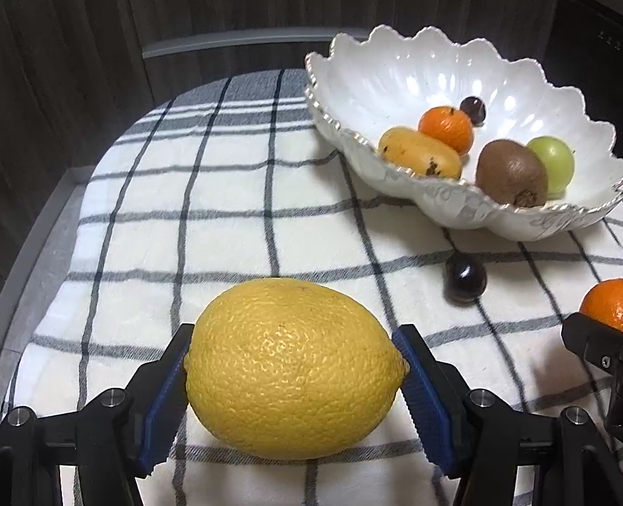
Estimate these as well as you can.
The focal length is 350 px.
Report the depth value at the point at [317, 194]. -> around 0.253m
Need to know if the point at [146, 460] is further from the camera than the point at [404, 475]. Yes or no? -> no
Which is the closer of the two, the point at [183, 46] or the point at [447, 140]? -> the point at [447, 140]
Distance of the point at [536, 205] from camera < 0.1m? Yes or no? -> no
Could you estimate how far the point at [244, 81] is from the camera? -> around 0.376m
